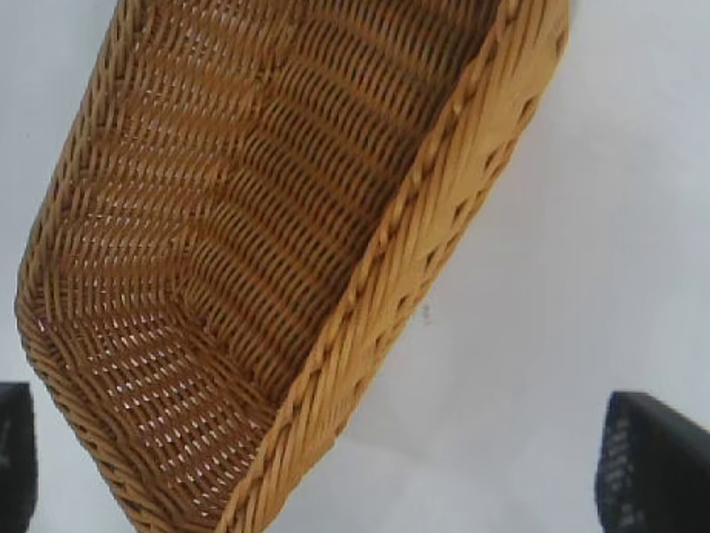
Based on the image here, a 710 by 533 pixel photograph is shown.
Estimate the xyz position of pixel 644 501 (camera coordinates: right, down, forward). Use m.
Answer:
(0.039, 0.032, 0.112)

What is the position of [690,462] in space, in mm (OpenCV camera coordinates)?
(41, 24, 101)

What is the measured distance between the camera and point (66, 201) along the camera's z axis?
0.364 m

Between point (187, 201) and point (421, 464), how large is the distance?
175 mm

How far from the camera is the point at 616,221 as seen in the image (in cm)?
28.4

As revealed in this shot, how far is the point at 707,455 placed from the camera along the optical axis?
102 millimetres

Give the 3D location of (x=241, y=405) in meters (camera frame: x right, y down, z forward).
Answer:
(-0.055, 0.067, 0.380)

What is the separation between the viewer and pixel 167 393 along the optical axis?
0.373 meters

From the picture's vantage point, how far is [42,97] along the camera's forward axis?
51.8 cm

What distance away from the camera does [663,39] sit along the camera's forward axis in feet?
0.898

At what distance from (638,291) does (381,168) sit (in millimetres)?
118

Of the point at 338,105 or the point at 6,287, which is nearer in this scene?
the point at 338,105

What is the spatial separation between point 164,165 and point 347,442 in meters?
0.158

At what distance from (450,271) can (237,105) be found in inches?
5.46

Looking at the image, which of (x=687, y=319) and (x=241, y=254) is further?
(x=241, y=254)

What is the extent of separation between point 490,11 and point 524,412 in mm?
156

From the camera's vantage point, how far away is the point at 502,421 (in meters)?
0.312

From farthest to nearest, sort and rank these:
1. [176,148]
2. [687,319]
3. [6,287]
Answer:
[6,287] > [176,148] > [687,319]

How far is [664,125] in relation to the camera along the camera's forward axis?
0.898ft

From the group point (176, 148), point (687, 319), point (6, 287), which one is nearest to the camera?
point (687, 319)

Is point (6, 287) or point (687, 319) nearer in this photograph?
point (687, 319)

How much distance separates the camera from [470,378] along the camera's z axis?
31.9cm

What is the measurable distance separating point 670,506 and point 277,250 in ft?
0.953
